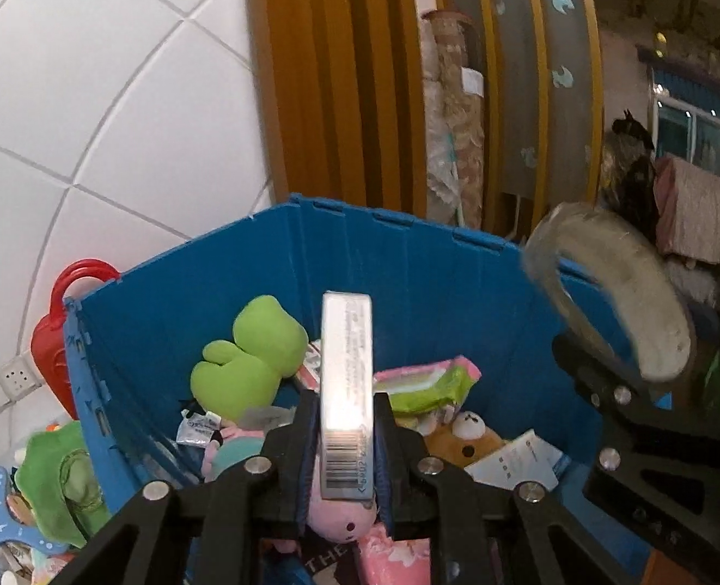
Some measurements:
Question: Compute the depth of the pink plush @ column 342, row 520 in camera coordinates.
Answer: Approx. 21.9 cm.

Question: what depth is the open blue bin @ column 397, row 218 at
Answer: Approx. 39.0 cm.

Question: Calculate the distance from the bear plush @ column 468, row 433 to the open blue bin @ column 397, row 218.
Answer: Approx. 25.6 cm.

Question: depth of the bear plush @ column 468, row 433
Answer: Approx. 32.0 cm.

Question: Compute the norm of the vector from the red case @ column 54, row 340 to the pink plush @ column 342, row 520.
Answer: Approx. 48.1 cm.

